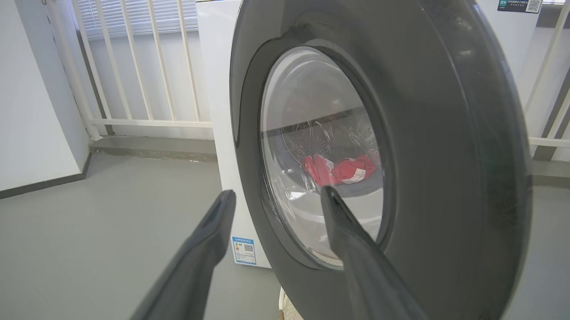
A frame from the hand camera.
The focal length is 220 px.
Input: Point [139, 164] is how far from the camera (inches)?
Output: 50.1
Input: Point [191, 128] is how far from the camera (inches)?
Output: 54.4
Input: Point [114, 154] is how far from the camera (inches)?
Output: 54.7
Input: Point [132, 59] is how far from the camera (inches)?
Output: 46.0
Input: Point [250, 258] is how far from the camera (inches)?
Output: 24.2
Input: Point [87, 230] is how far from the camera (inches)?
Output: 30.8
